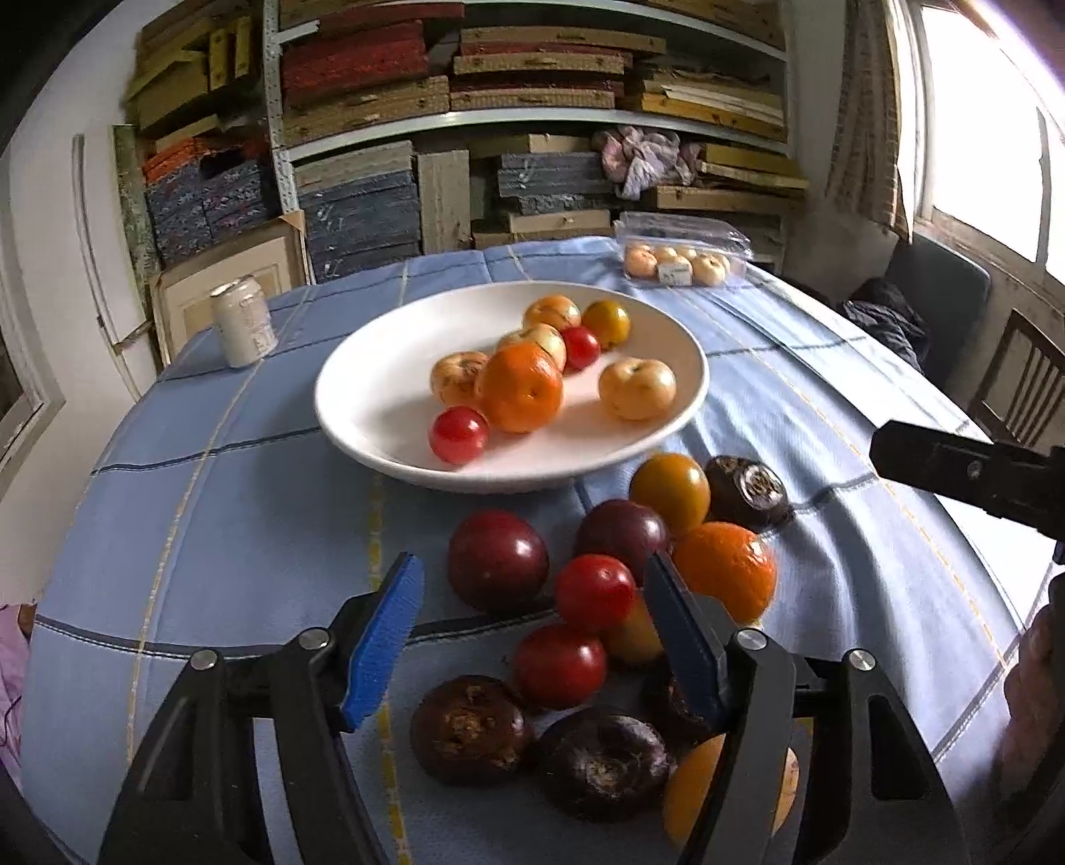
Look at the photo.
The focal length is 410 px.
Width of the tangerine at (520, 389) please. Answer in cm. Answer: Just about 4.5 centimetres.
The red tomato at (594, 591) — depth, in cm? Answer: It's roughly 12.3 centimetres from the lens.
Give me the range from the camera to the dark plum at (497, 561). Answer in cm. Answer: 14.4 centimetres from the camera.
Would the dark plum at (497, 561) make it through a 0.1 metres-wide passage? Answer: Yes.
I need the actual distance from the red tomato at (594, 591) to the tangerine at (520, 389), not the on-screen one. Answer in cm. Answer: Straight line: 11.5 centimetres.
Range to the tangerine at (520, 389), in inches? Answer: Around 8.1 inches.
